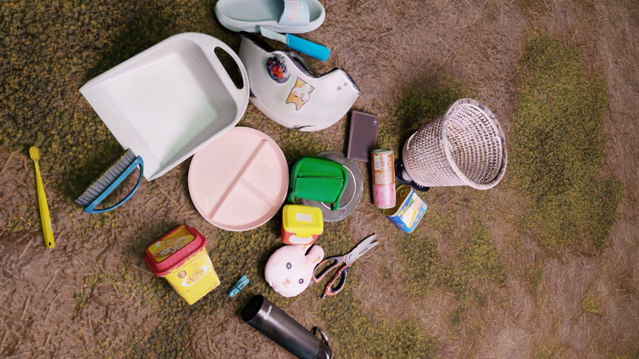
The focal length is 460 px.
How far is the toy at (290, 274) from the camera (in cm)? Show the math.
Edge pixels: (269, 257), (324, 257)
Physical span ≈ 12.9 cm
Span in pixels = 324 - 269 = 55 px
Distance = focal length × physical span / span in pixels = 460 × 12.9 / 55 = 107.9 cm
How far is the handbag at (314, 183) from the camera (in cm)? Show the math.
Edge pixels: (290, 175), (346, 185)
Physical span ≈ 13.3 cm
Span in pixels = √((346 - 290)² + (185 - 175)²) = 57 px
Distance = focal length × physical span / span in pixels = 460 × 13.3 / 57 = 107.3 cm
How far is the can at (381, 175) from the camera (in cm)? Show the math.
Edge pixels: (382, 148), (384, 209)
Physical span ≈ 15.4 cm
Span in pixels = √((384 - 382)² + (209 - 148)²) = 61 px
Distance = focal length × physical span / span in pixels = 460 × 15.4 / 61 = 116.1 cm
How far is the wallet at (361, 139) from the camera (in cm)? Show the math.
Edge pixels: (365, 112), (359, 161)
Physical span ≈ 12.4 cm
Span in pixels = √((365 - 359)² + (161 - 112)²) = 49 px
Distance = focal length × physical span / span in pixels = 460 × 12.4 / 49 = 116.4 cm
